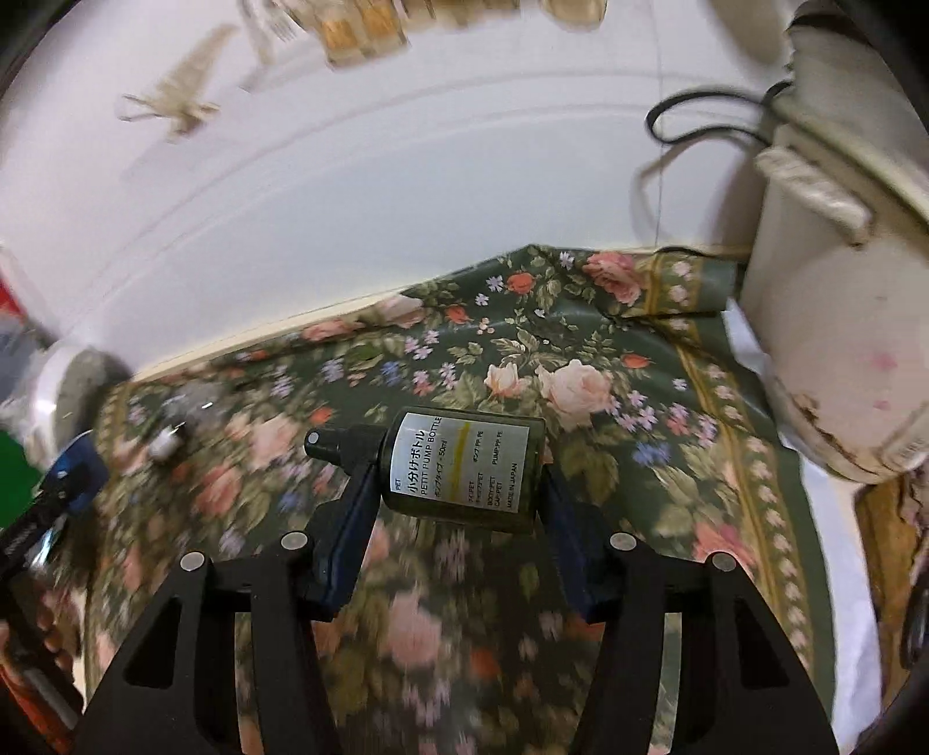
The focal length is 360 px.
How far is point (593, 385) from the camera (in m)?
0.26
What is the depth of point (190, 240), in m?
0.26
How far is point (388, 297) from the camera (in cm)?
31.9
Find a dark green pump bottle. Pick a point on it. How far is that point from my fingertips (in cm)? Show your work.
Where the fingertips would meet: at (456, 481), depth ≈ 12.9 cm
Dark green pump bottle: at (464, 471), depth ≈ 10.4 cm
Forward = object depth - fingertip depth = 10.4 - 12.9 = -2.5 cm
Right of the fingertips ≈ 0.2 cm
Down from the fingertips ≈ -1.0 cm
Straight-line distance = √(forward² + right² + down²) = √((-2.5)² + 0.2² + (-1.0)²) = 2.7 cm
